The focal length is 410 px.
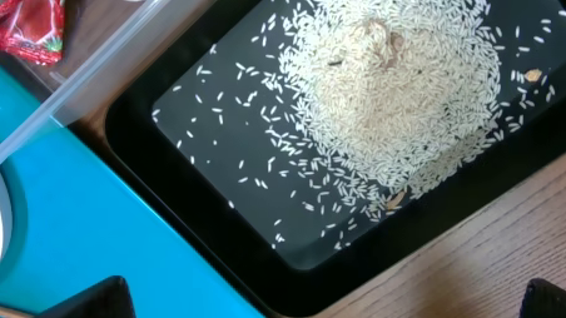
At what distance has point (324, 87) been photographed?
26.0 centimetres

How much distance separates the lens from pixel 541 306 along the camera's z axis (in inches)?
3.21

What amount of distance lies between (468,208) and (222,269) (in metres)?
0.19

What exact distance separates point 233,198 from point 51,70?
0.495 feet

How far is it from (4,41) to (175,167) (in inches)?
5.17

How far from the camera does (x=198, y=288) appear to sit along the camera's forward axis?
0.33m

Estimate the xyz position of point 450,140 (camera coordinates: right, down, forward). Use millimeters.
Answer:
(111, -12, 258)

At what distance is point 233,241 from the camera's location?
0.29 meters

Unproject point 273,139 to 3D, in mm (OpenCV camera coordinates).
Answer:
(-6, -13, 279)

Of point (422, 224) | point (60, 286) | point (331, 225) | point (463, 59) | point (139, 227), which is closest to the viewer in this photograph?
point (463, 59)

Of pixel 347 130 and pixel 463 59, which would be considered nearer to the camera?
pixel 463 59

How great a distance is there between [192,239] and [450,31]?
232mm

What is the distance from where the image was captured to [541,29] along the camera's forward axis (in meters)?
0.23

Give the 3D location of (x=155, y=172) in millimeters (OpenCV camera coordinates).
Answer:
(-82, 8, 274)

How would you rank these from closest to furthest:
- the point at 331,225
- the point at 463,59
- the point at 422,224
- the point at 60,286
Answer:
the point at 463,59
the point at 422,224
the point at 331,225
the point at 60,286

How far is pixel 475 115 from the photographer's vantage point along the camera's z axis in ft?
0.82

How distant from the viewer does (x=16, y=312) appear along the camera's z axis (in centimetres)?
36.8

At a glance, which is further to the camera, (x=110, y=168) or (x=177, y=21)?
(x=110, y=168)

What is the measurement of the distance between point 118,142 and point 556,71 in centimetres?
27.5

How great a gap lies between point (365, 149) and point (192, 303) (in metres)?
0.19

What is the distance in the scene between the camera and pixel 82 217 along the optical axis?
0.33m

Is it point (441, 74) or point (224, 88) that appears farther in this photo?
point (224, 88)

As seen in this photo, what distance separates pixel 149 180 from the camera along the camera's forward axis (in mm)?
265
